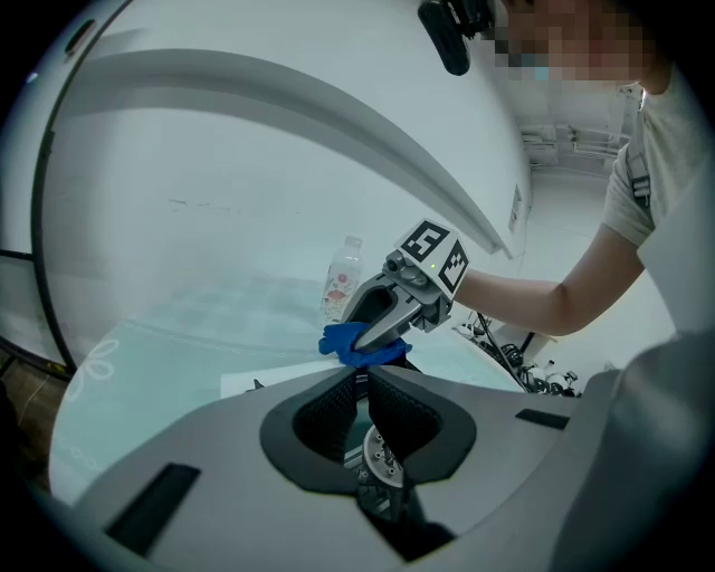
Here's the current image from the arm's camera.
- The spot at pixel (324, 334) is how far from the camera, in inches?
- 8.1 in.
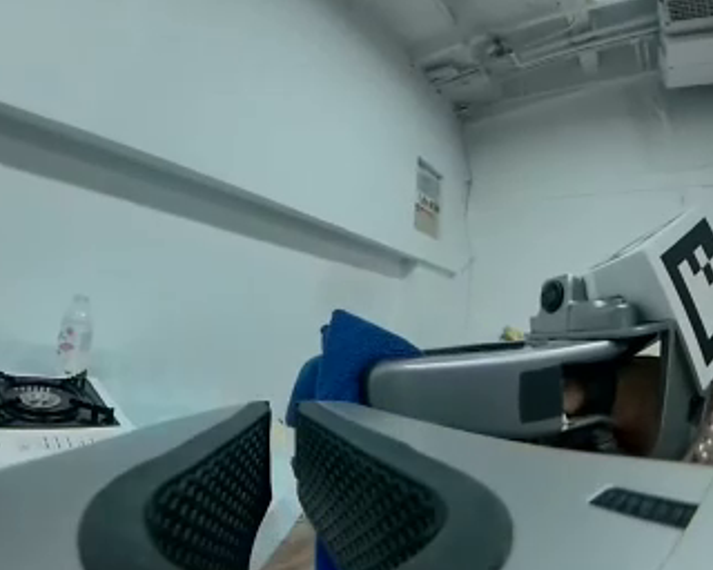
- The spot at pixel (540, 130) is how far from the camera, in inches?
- 105.3 in.
